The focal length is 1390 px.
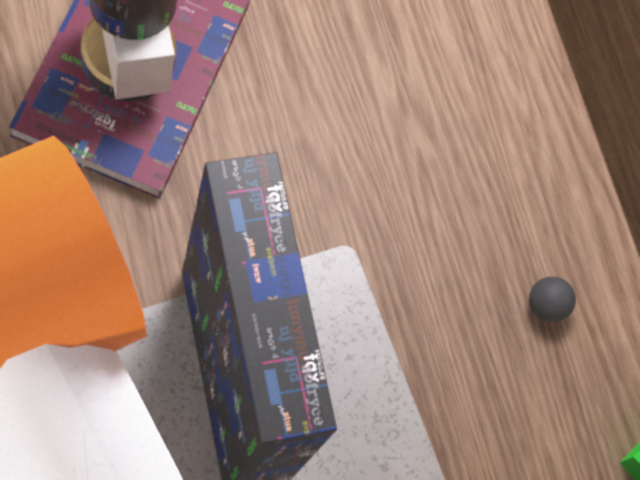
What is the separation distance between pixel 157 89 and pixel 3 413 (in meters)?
0.69

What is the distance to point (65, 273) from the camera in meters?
0.56

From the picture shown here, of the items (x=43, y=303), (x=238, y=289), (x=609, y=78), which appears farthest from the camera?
(x=609, y=78)

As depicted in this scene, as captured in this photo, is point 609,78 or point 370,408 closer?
point 370,408

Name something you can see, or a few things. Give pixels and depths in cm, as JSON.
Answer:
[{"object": "ball", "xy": [552, 299], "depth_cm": 125.5}]

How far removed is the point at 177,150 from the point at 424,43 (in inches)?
10.83

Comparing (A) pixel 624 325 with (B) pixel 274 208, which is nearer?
(B) pixel 274 208

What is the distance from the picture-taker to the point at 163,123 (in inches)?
49.95

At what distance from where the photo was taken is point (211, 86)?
1306 millimetres

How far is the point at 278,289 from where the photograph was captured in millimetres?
971

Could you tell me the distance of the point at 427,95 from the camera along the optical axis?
134.4 centimetres

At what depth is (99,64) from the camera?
1.24 meters

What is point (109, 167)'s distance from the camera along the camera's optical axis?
4.093 feet

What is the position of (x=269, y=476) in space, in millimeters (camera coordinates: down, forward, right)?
(190, 1115, -40)

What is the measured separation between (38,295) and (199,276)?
565mm

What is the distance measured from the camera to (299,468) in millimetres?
1107

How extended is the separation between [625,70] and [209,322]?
1.03 m

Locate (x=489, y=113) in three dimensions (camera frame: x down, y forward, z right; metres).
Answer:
(-0.123, 1.349, 0.164)
